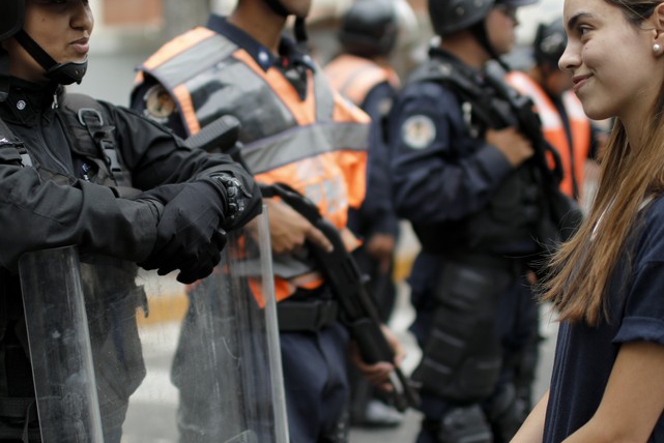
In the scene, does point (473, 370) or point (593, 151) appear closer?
point (473, 370)

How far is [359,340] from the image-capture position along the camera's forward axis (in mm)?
3097

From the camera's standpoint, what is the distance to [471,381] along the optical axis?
3517 millimetres

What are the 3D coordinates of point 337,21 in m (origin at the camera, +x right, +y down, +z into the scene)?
(0.10, -4.02, 21.87)

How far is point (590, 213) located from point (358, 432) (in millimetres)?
3961

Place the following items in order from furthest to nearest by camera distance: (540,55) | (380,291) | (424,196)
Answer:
(380,291) > (540,55) > (424,196)

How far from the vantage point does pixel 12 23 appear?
73.5 inches

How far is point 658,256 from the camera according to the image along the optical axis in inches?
60.7

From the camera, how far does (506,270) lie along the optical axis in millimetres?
3661

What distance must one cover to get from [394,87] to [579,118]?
5.03ft

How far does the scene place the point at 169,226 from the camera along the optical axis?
1829 mm

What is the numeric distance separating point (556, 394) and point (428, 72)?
2093 millimetres

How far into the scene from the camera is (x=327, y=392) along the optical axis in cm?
285

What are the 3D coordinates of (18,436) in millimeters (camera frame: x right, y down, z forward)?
(-535, 366, 1831)

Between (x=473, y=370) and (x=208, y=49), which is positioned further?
(x=473, y=370)

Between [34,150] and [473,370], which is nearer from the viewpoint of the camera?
[34,150]

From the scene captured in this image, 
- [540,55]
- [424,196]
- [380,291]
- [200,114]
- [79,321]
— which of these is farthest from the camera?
[380,291]

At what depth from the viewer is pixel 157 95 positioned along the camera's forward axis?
285 cm

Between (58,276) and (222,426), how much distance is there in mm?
531

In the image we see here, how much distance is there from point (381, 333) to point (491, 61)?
1.42 metres

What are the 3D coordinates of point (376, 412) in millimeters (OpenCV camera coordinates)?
(235, 1012, 5751)

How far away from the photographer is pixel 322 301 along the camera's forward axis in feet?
9.43
